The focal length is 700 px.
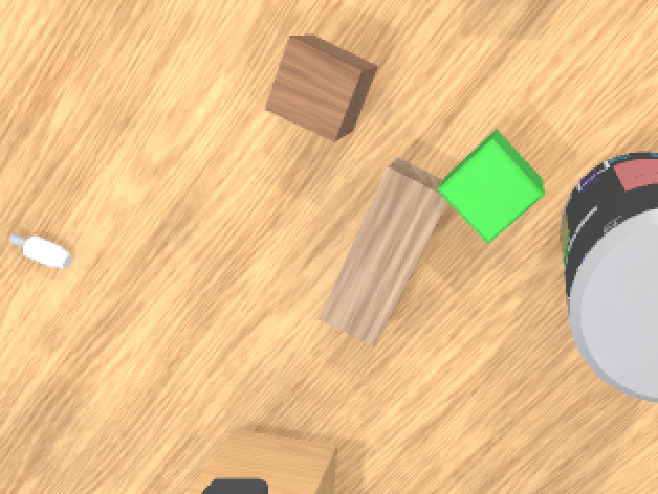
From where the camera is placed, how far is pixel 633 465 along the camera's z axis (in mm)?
357

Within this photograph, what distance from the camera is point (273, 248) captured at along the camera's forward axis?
1.238 ft

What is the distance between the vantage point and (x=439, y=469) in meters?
0.391

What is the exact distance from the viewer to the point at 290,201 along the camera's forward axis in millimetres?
367

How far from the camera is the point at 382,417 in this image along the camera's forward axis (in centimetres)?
39.1

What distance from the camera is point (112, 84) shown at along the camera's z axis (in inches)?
14.75
